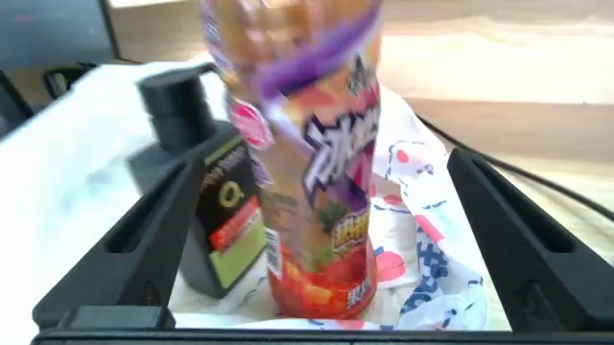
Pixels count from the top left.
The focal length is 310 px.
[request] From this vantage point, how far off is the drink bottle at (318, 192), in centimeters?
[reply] about 12.4 cm
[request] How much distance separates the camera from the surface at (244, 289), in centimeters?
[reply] about 20.8 cm
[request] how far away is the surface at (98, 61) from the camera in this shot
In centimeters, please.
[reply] about 42.1 cm
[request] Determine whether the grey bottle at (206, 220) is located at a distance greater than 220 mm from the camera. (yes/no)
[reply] no
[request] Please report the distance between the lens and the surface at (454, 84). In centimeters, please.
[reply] about 41.3 cm
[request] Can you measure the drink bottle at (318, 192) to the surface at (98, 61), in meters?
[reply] about 0.442 m
